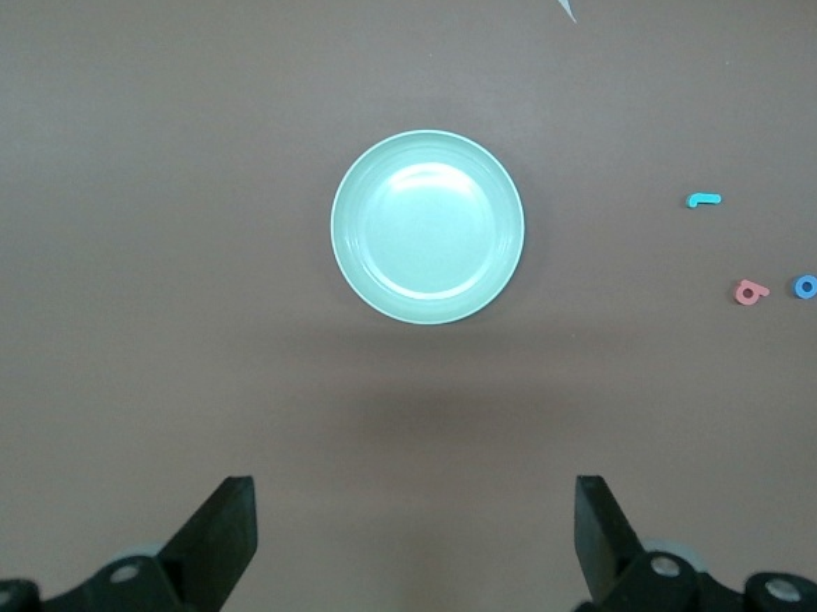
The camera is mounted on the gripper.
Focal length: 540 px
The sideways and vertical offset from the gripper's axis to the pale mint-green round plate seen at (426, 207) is 16 millimetres left and 105 millimetres up.
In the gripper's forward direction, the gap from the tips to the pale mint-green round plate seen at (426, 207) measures 417 millimetres.
